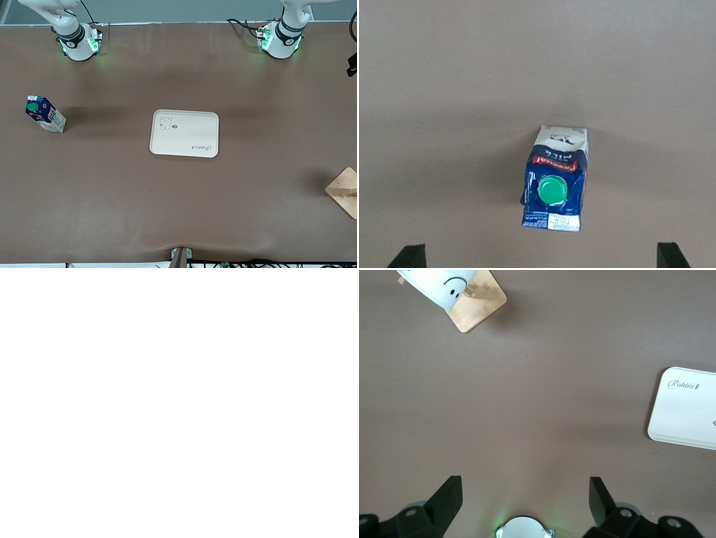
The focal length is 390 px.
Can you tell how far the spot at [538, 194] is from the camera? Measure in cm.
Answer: It's 45.5 centimetres away.
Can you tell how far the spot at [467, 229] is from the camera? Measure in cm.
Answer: It's 69.8 centimetres away.
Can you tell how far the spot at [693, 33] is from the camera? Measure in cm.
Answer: It's 58.5 centimetres away.
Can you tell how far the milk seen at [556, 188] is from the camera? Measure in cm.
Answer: It's 44.9 centimetres away.
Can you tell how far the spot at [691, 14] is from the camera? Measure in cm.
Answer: It's 57.9 centimetres away.
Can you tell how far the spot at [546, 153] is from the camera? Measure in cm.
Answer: It's 50.6 centimetres away.
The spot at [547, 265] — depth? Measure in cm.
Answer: Roughly 69.7 centimetres from the viewpoint.
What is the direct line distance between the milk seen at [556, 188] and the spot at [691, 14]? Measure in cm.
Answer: Around 35.2 centimetres.
